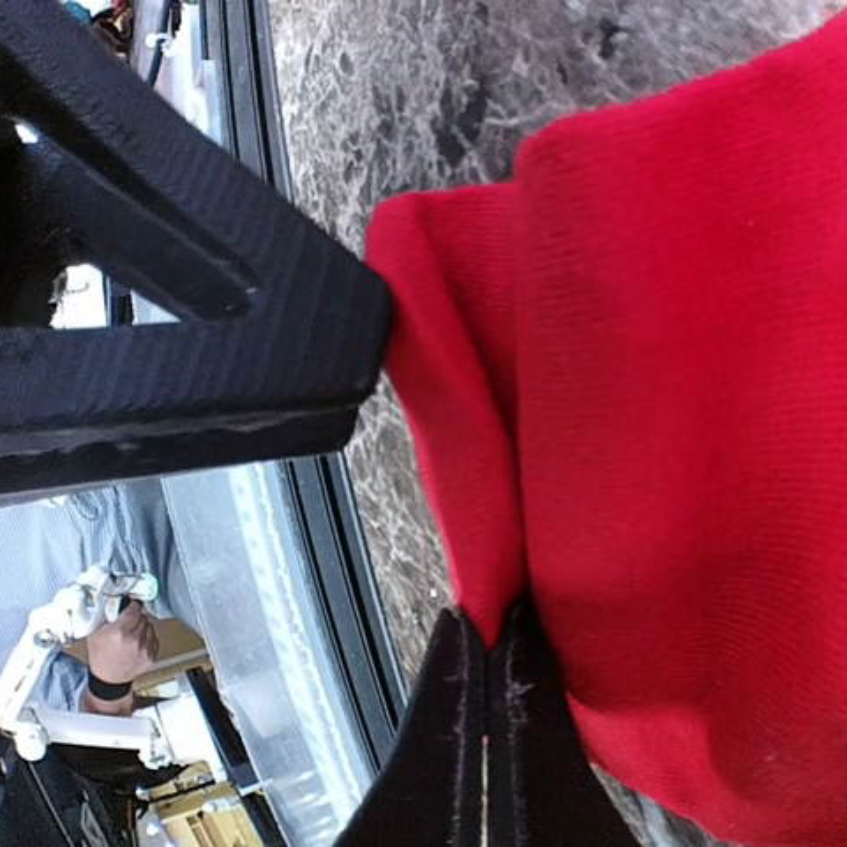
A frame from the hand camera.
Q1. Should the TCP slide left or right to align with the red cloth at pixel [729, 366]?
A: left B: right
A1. B

